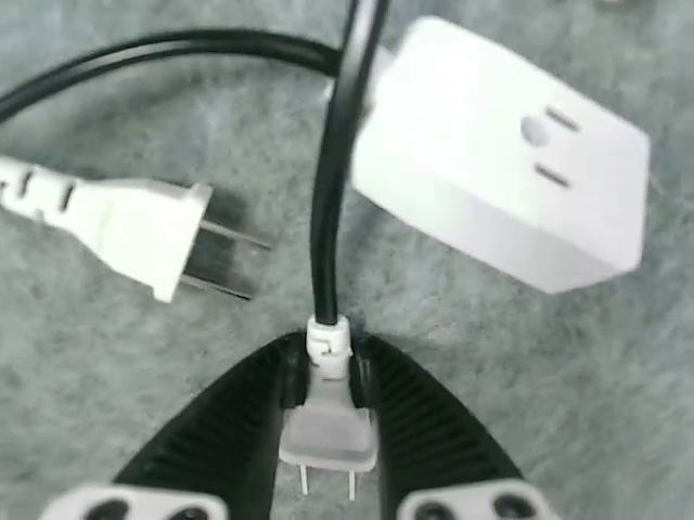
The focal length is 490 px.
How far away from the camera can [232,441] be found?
8.4 cm

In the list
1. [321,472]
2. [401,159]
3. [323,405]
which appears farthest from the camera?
[321,472]

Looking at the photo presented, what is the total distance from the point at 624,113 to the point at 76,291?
0.122 metres

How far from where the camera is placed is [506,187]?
0.071 metres

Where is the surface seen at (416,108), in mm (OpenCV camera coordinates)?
(9, -22, 72)

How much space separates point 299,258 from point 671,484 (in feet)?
0.451

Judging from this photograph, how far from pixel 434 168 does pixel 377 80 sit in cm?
1.6

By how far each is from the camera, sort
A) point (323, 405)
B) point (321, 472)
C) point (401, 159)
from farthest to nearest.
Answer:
1. point (321, 472)
2. point (323, 405)
3. point (401, 159)

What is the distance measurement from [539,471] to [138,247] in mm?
125

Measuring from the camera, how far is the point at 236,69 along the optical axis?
9.1 centimetres

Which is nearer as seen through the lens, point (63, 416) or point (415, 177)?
point (415, 177)

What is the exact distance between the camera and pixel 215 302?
112 mm

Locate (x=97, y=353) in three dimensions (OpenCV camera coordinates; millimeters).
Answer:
(-61, 22, 115)

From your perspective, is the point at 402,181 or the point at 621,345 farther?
the point at 621,345

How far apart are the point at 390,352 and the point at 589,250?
0.171 ft

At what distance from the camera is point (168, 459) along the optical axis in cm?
7.6

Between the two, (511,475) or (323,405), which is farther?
(323,405)

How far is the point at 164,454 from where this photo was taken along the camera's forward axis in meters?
0.077

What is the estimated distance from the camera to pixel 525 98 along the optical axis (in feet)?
0.246

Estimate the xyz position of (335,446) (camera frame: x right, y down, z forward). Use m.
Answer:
(-0.005, 0.041, 0.108)

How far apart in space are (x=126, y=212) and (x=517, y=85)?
0.233ft

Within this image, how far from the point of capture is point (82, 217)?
0.294ft

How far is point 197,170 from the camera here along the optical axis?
98 millimetres
